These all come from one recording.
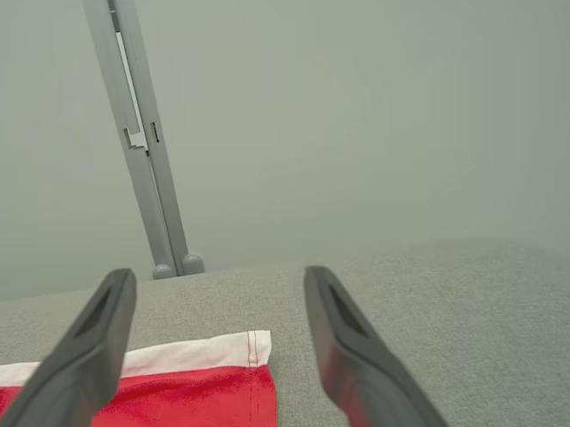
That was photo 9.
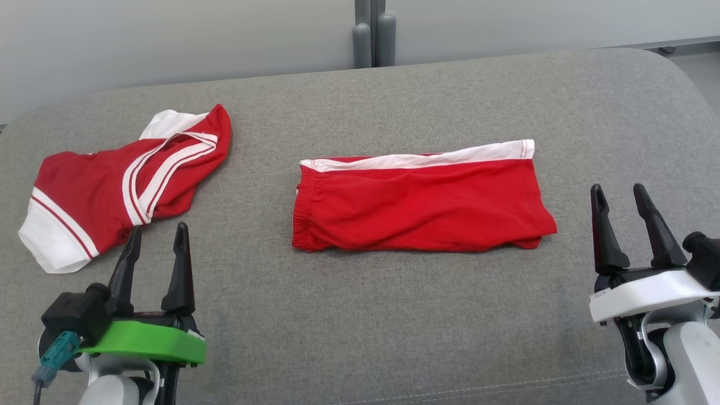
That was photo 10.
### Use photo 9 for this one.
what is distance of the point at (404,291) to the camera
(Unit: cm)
40.2 cm

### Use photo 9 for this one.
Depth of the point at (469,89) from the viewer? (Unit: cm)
77.2 cm

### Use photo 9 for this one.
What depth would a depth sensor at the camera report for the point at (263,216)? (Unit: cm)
78.5 cm

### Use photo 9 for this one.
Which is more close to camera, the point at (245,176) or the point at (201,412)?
the point at (201,412)

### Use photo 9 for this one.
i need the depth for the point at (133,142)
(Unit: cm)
69.4 cm

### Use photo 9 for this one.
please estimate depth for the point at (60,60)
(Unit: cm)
63.1 cm

